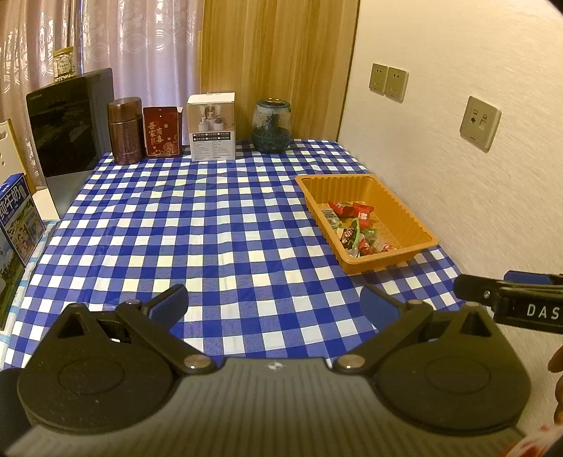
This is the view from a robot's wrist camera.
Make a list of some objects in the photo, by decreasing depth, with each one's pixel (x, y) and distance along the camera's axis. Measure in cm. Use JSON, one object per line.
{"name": "pink curtain", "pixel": [150, 47], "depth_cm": 123.2}
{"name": "dark glass jar", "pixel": [271, 133], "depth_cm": 78.3}
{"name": "black appliance", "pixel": [68, 118], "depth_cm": 71.3}
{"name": "white cardboard box", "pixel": [211, 120], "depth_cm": 68.7}
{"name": "wall socket", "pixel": [379, 73], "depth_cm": 65.5}
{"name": "brown metal canister", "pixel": [126, 128], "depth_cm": 65.3}
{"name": "wall socket", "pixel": [397, 80], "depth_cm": 58.8}
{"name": "wrapped candy", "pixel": [343, 210], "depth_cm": 55.5}
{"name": "wrapped candy", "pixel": [362, 212], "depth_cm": 54.0}
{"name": "wrapped candy", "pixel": [332, 217], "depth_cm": 53.8}
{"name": "orange plastic basket", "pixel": [397, 225], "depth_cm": 53.0}
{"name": "wrapped candy", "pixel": [352, 236], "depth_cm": 48.3}
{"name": "wrapped candy", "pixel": [381, 247], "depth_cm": 47.9}
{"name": "wrapped candy", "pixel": [364, 249], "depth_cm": 47.1}
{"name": "wall socket", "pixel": [480, 121], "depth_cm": 36.6}

